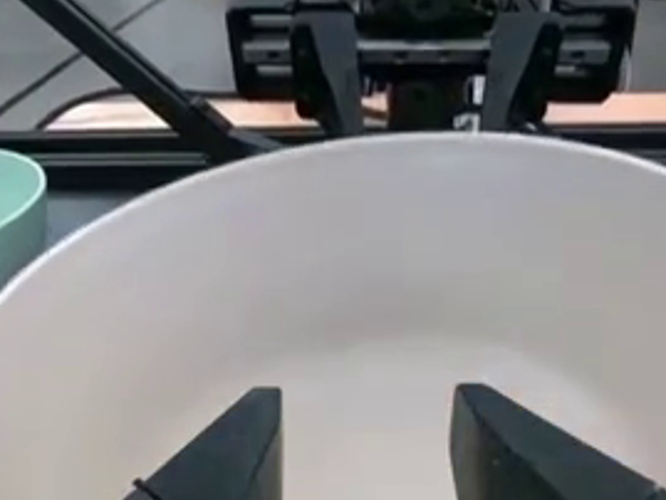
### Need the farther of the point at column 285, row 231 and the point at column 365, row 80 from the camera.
the point at column 365, row 80

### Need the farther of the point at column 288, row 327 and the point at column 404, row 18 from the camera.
the point at column 404, row 18

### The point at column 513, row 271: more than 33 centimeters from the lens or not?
no

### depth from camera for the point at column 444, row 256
23.5 centimeters

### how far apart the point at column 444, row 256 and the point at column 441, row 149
3.1 centimeters

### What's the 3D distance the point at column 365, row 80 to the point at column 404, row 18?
3.2 centimeters

